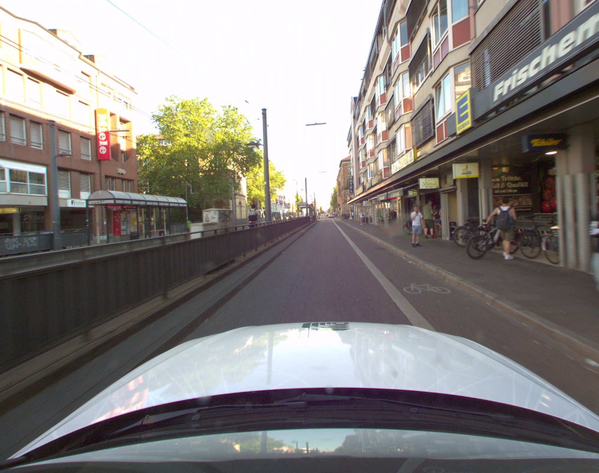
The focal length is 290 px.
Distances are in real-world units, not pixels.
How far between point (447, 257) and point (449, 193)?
5.20m

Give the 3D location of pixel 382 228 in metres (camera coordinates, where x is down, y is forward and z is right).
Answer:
(-0.63, 22.00, 6.52)

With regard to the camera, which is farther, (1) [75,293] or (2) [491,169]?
(2) [491,169]

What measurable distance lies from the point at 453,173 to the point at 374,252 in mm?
3900

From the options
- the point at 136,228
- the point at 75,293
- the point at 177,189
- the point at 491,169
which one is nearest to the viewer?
the point at 75,293

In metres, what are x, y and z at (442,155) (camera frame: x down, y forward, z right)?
(-2.87, 9.80, 5.19)

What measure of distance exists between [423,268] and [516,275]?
2.28 m

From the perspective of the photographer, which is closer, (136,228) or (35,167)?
(136,228)

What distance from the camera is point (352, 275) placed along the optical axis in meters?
7.03

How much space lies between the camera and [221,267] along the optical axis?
277 inches

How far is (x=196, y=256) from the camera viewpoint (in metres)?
5.73

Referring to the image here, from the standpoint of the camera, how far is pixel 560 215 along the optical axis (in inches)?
234

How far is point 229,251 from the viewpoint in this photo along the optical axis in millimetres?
7511

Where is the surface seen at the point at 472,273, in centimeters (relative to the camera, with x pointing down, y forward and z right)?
(80, 620, 387)

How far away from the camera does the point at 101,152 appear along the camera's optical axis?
29156 millimetres

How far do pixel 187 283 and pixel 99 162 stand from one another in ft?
102

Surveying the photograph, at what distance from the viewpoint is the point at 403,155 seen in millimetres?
14050

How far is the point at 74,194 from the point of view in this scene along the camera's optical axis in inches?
1076

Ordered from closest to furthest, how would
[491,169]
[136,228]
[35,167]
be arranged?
[491,169] < [136,228] < [35,167]

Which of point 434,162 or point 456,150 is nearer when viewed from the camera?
point 456,150

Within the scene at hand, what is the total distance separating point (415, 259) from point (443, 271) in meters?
2.19

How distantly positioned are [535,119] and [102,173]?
3510cm

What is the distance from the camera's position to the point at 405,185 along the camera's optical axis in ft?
51.5
